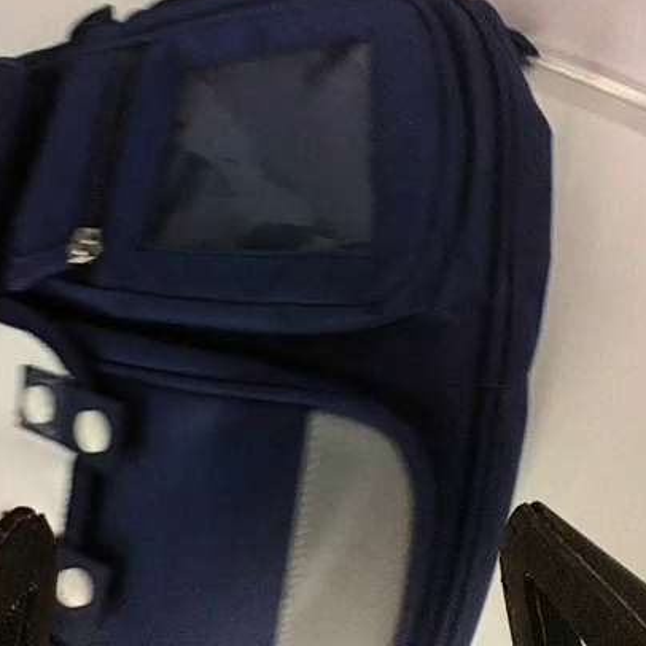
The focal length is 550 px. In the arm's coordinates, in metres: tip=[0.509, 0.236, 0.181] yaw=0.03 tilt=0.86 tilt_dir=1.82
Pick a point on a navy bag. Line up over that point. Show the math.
Navy bag: at (236, 225)
Spot straight below the gripper: (338, 516)
Gap right in the picture ~ -0.033 m
Gap up in the picture ~ 0.096 m
Picture right, in the arm's axes = (cos(yaw), sin(yaw)) = (cos(0.03), sin(0.03)) = (1.000, 0.030)
Picture up, in the arm's axes = (-sin(yaw), cos(yaw)) = (-0.030, 1.000)
Move = gap right * picture right + gap up * picture up = -0.033 * (1.000, 0.030) + 0.096 * (-0.030, 1.000) = (-0.036, 0.095) m
New position = tip + move = (0.509, 0.236) + (-0.036, 0.095) = (0.473, 0.331) m
Length of the move = sqrt((-0.036)**2 + 0.095**2) = 0.102 m
Lined up before moving (within 0.02 m)? 0.102 >= 0.02, so no
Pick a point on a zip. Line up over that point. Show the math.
Zip: at (83, 249)
Spot straight below the gripper: (338, 516)
Gap right in the picture ~ -0.091 m
Gap up in the picture ~ 0.091 m
Picture right, in the arm's axes = (cos(yaw), sin(yaw)) = (cos(0.03), sin(0.03)) = (1.000, 0.030)
Picture up, in the arm's axes = (-sin(yaw), cos(yaw)) = (-0.030, 1.000)
Move = gap right * picture right + gap up * picture up = -0.091 * (1.000, 0.030) + 0.091 * (-0.030, 1.000) = (-0.094, 0.088) m
New position = tip + move = (0.509, 0.236) + (-0.094, 0.088) = (0.415, 0.324) m
Length of the move = sqrt((-0.094)**2 + 0.088**2) = 0.129 m
Lined up before moving (within 0.02 m)? 0.129 >= 0.02, so no
